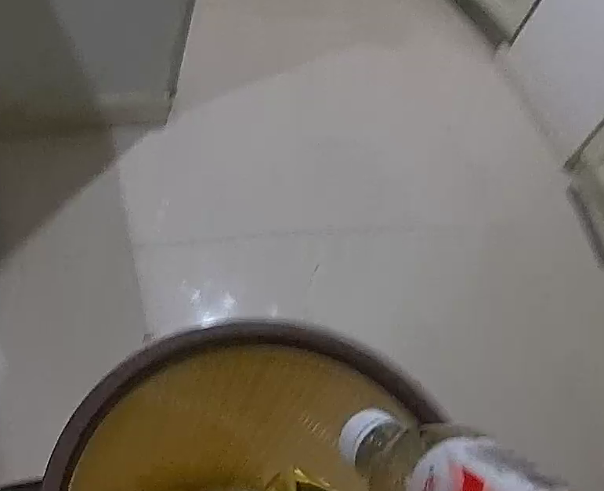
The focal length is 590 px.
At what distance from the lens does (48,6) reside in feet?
2.765

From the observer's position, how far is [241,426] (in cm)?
39.1

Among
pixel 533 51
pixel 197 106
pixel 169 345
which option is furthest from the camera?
pixel 533 51

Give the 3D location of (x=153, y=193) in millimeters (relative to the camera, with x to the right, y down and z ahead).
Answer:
(-261, -99, 1028)

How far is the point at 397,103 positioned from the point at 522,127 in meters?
0.406

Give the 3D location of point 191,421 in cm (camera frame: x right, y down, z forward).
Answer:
(-7.2, 11.2, 36.0)

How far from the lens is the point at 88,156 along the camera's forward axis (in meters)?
1.037

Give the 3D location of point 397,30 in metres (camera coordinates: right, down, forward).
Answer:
(0.282, -0.656, 1.664)

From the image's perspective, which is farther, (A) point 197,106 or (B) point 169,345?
(A) point 197,106

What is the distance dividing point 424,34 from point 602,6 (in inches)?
21.87

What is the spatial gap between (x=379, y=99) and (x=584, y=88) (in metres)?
0.584

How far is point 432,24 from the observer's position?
177.7cm

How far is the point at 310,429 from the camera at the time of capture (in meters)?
0.388

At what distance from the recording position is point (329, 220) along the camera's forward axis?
1.112 m

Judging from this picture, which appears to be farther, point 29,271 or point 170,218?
point 170,218

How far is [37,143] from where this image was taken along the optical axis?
102.5 cm

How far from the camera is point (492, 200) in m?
1.311

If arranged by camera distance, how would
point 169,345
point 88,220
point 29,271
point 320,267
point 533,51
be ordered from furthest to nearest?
point 533,51 → point 320,267 → point 88,220 → point 29,271 → point 169,345

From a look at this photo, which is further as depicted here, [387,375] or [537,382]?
[537,382]

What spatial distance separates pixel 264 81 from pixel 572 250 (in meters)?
0.815

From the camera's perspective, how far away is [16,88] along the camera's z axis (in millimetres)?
939

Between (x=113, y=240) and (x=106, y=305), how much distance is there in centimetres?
12.8

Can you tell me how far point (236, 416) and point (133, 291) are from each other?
1.855 ft
